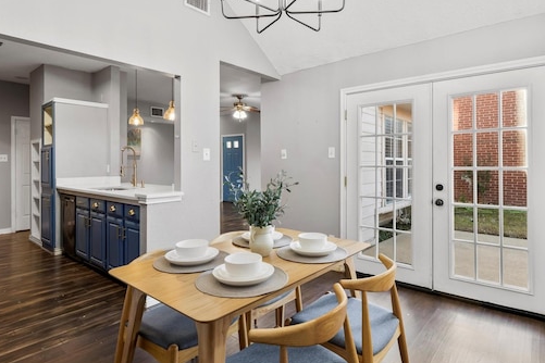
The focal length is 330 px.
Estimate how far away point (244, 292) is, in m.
1.347
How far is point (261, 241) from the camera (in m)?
1.776
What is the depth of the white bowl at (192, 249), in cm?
161.3
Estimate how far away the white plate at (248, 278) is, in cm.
137.8
